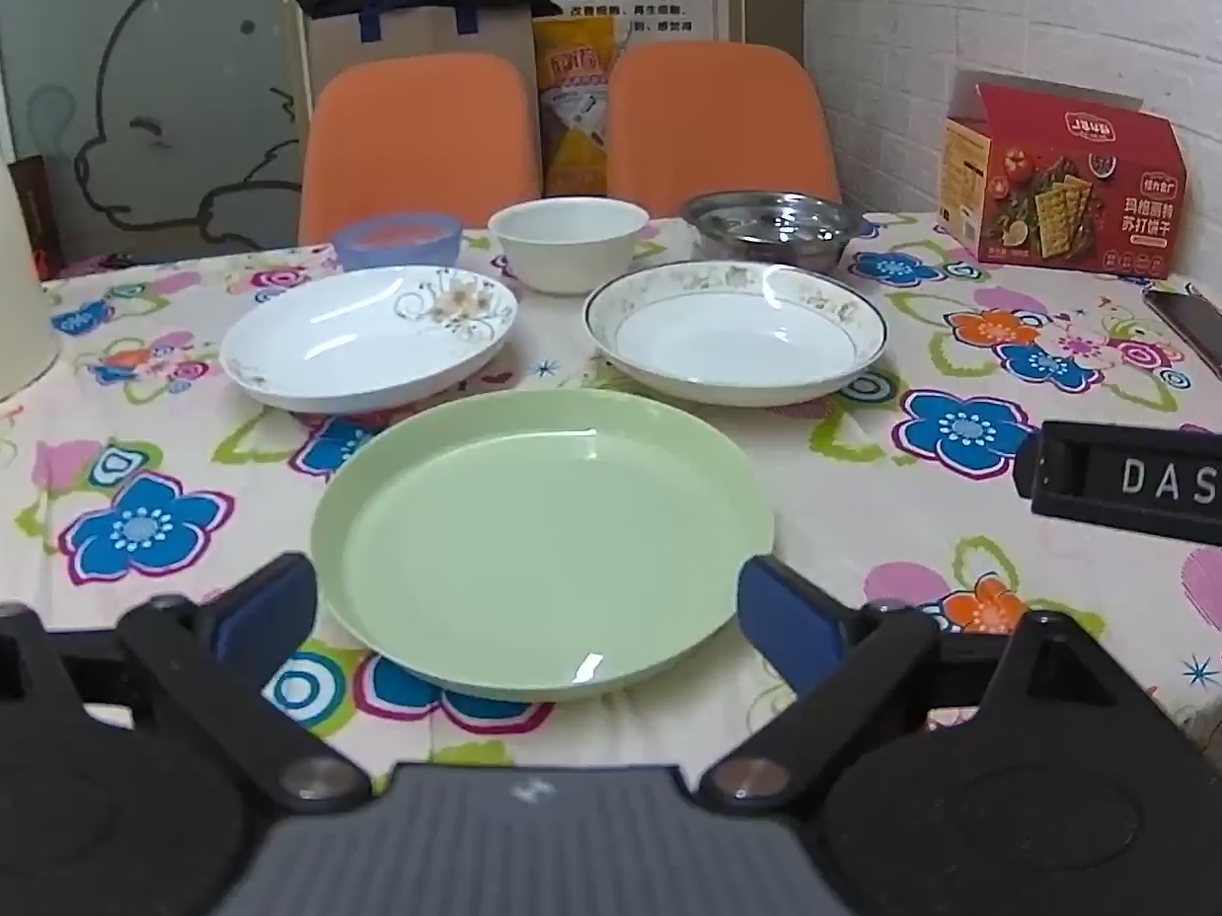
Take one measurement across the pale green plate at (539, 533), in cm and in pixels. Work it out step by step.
Actual size: about 17.7 cm
Opposite edges: (311, 545), (773, 545)
Size in pixels = 773 - 311 = 462 px
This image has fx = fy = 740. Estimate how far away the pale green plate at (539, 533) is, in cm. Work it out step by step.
Depth = focal length * actual size / size in pixels = 740 * 17.7 / 462 = 28.4 cm
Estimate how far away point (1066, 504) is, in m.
0.12
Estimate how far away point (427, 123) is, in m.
1.03
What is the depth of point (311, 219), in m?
1.05
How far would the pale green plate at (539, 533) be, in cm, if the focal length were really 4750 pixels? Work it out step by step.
Depth = focal length * actual size / size in pixels = 4750 * 17.7 / 462 = 182.0 cm
